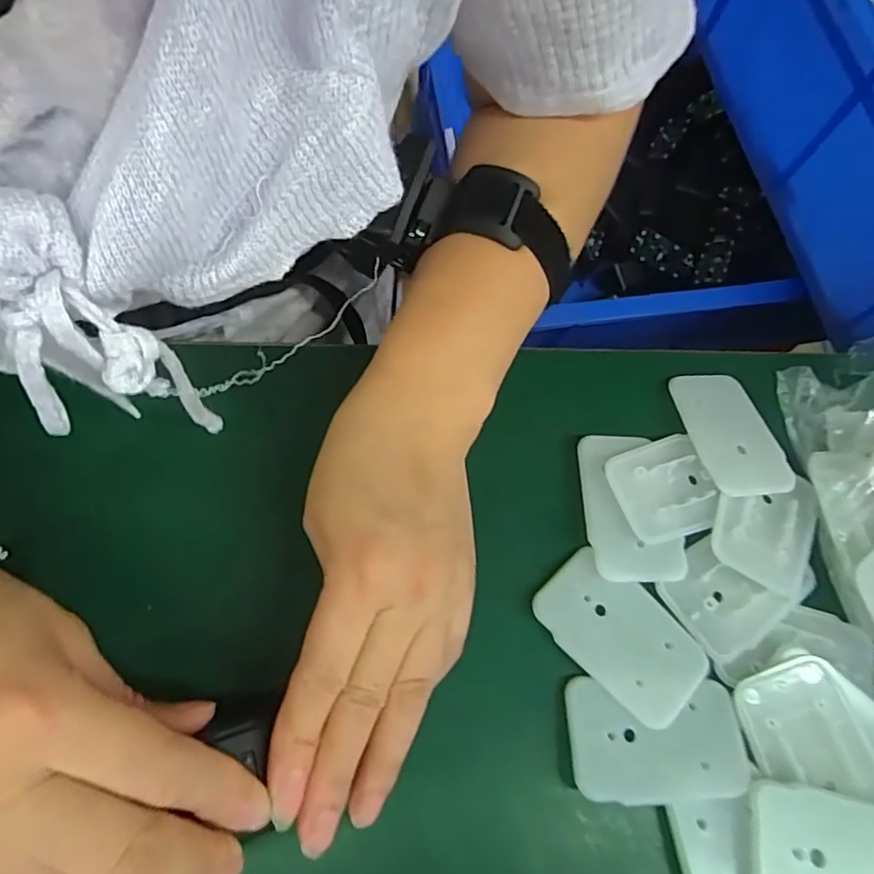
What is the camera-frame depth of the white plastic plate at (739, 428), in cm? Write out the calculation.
Opposite edges: (692, 375), (766, 495)
Real size parallel to the image plane ≈ 6.8 cm
Size in pixels = √((766 - 692)² + (495 - 375)²) = 141 px
Focal length ≈ 590 px
Distance = focal length · real size / size in pixels = 590 · 6.8 / 141 = 28.5 cm
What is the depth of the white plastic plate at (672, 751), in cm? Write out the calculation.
Opposite edges: (568, 738), (743, 738)
Real size parallel to the image plane ≈ 6.7 cm
Size in pixels = 743 - 568 = 175 px
Distance = focal length · real size / size in pixels = 590 · 6.7 / 175 = 22.6 cm
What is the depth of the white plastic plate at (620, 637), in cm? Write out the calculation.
Opposite edges: (554, 574), (690, 699)
Real size parallel to the image plane ≈ 7.5 cm
Size in pixels = √((690 - 554)² + (699 - 574)²) = 185 px
Distance = focal length · real size / size in pixels = 590 · 7.5 / 185 = 23.9 cm
